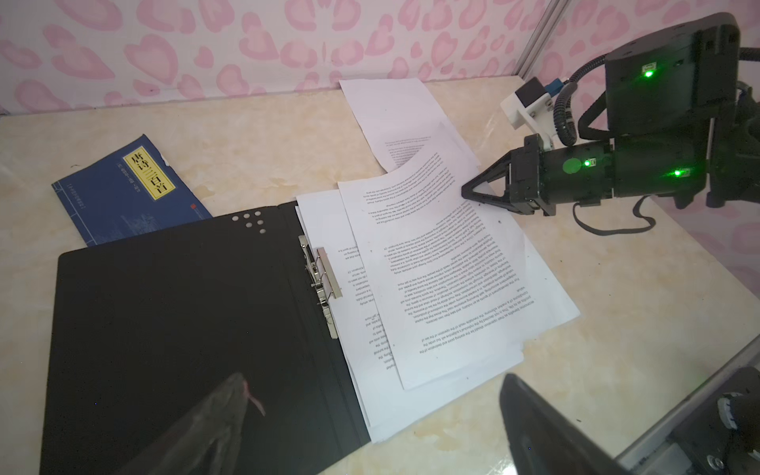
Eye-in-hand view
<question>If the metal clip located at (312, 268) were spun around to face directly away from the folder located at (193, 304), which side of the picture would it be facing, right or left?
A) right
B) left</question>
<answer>A</answer>
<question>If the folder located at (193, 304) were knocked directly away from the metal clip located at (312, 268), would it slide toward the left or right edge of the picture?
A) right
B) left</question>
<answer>B</answer>
